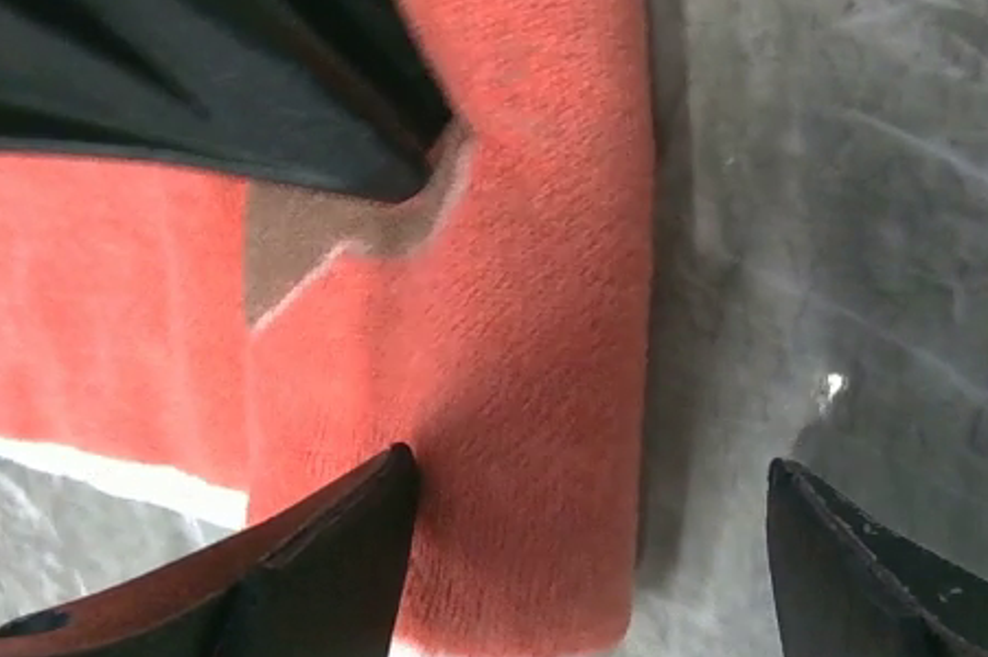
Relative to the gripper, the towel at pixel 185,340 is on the left.
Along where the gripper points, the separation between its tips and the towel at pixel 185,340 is 0.056m.
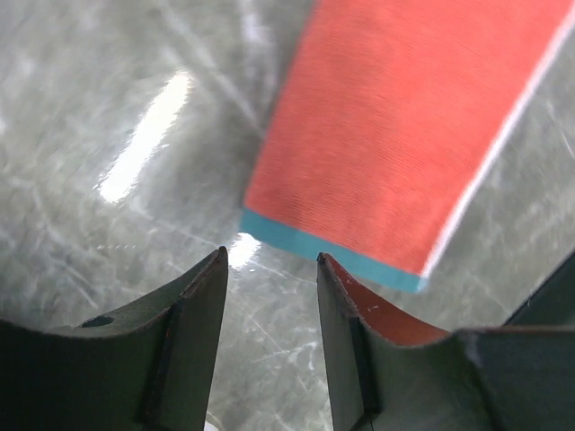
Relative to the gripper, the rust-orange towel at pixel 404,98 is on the right.
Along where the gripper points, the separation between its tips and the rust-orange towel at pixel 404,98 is 0.095m.
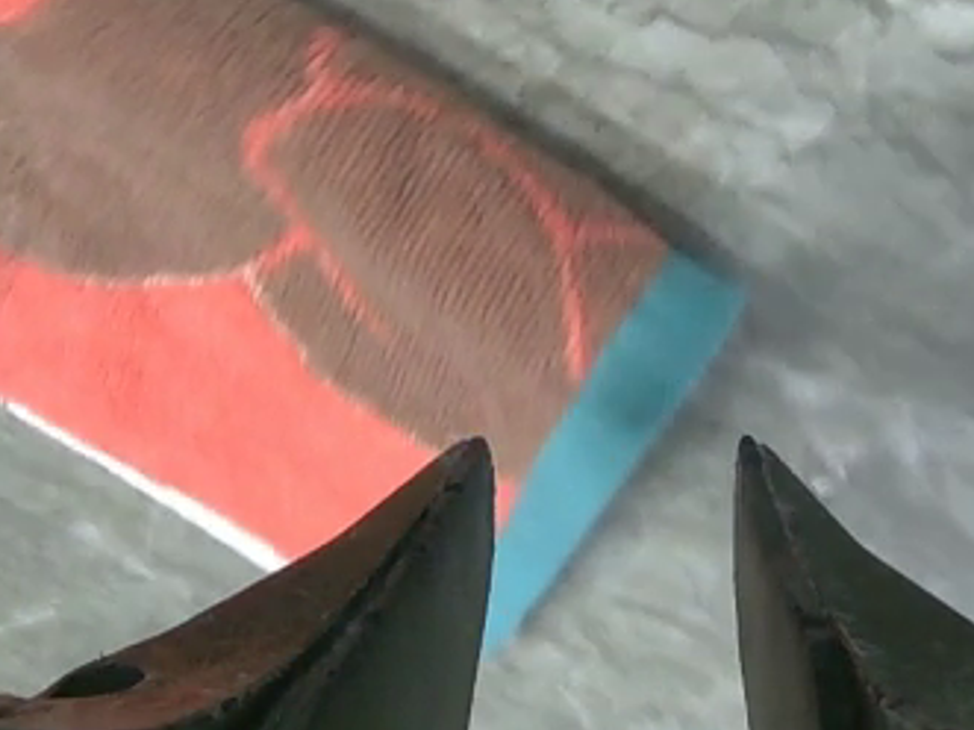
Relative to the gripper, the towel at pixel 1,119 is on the left.
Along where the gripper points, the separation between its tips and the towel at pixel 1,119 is 0.067m.
